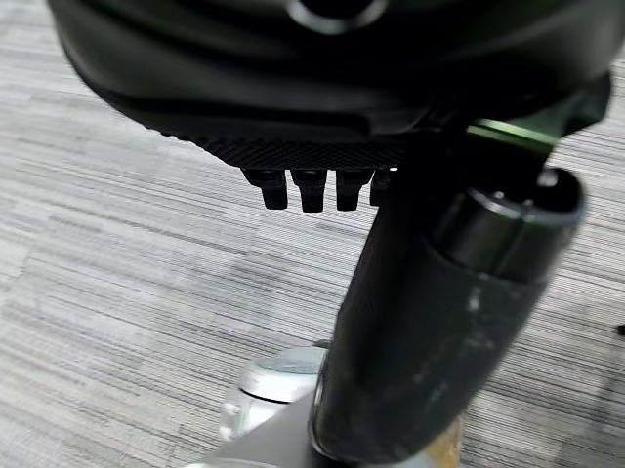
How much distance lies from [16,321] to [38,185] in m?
0.327

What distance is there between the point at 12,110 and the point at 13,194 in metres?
0.274

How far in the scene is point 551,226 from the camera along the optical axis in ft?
0.131

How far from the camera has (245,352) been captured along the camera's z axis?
0.577 metres

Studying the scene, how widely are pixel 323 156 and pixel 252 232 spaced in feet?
1.976

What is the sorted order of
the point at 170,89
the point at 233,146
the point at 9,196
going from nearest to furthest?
the point at 170,89, the point at 233,146, the point at 9,196

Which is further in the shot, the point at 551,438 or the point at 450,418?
the point at 551,438

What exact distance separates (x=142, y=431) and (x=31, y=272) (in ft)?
1.435

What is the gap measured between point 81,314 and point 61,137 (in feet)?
1.556

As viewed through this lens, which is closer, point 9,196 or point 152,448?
point 152,448

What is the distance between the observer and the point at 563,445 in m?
0.498

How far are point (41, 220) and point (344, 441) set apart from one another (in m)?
0.920

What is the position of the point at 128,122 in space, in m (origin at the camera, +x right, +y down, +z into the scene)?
(-0.514, -0.313, 0.756)

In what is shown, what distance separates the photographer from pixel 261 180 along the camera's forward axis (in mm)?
134

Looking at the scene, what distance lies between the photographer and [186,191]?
68.9 cm

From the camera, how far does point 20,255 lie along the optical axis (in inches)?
26.16

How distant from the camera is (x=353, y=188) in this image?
0.139m

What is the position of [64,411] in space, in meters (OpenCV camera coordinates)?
(-0.509, 0.323, 0.560)

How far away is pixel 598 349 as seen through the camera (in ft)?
1.777

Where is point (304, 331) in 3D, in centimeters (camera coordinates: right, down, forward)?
(-4.9, 17.3, 58.3)

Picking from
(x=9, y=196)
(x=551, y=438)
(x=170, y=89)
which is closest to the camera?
(x=170, y=89)

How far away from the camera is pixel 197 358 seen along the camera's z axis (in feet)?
1.898

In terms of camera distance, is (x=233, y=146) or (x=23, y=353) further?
(x=23, y=353)
